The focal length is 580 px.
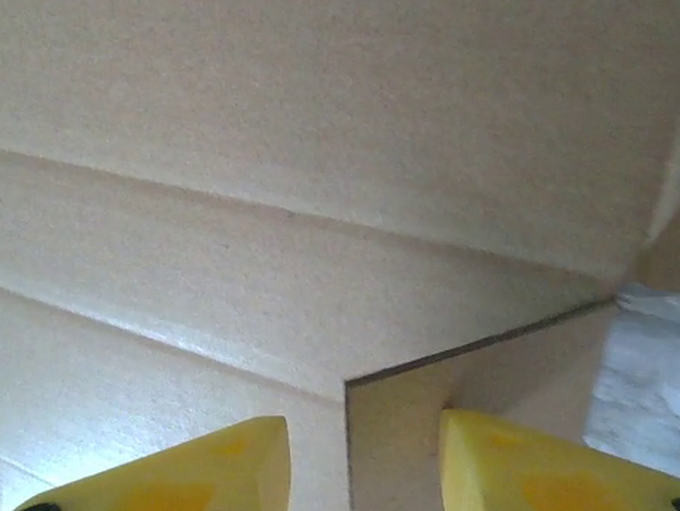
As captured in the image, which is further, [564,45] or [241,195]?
[241,195]

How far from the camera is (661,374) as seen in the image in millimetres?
100

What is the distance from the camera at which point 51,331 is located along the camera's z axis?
0.19 m

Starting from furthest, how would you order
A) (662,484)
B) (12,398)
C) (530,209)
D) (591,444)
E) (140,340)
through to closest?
(12,398), (140,340), (591,444), (530,209), (662,484)

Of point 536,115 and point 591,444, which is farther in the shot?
point 591,444

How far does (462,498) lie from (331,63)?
6.9 centimetres

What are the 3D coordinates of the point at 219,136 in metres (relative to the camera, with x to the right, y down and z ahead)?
(-0.024, -0.024, 0.115)

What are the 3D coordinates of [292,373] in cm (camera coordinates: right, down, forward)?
(-1.2, 2.9, 14.7)

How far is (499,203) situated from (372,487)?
0.05 metres

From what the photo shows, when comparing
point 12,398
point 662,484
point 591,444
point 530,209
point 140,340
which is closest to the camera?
point 662,484

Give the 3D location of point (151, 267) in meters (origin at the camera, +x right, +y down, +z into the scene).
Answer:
(-0.048, 0.003, 0.149)

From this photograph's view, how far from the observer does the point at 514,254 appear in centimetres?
10.0

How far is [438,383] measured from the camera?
3.47 inches

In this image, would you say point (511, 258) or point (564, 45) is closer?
point (564, 45)

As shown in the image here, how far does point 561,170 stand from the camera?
0.09 meters

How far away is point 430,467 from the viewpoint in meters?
0.10

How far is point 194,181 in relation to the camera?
0.410 ft

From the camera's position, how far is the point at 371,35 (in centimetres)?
8.9

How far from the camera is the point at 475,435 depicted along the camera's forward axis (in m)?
0.08

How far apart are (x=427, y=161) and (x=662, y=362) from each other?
2.10 inches

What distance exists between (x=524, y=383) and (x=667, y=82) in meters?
0.05

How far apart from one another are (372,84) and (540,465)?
2.42 inches
